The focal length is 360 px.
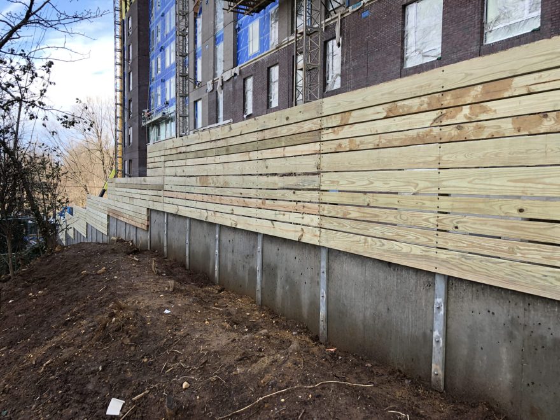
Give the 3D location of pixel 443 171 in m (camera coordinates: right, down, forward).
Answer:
(1.38, -0.32, 3.06)

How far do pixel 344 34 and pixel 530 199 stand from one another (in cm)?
1325

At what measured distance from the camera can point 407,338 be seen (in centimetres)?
341

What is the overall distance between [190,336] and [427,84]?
3.78m

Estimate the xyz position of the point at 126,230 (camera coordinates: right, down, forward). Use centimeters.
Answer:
(-508, 68, 1202)

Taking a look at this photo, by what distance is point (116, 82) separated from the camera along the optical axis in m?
39.9

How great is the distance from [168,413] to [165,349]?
42.5 inches

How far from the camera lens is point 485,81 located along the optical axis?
277cm

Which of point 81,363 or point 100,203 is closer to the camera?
point 81,363

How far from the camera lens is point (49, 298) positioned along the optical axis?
708 cm

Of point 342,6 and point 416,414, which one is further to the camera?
point 342,6

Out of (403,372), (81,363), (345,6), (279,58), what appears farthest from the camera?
(279,58)

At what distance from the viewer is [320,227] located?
4.34 metres

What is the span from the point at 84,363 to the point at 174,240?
4.31 m

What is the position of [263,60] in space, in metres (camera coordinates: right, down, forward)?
(-0.83, -7.62, 18.47)

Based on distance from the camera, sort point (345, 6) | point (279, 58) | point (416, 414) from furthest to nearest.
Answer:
point (279, 58) → point (345, 6) → point (416, 414)

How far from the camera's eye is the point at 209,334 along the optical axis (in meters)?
4.51

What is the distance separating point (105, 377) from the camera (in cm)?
395

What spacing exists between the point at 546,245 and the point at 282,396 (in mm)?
2381

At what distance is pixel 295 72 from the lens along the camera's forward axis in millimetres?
16000

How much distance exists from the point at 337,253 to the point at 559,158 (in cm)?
229

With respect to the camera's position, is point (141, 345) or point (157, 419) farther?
point (141, 345)

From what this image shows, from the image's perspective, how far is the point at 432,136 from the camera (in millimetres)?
3141
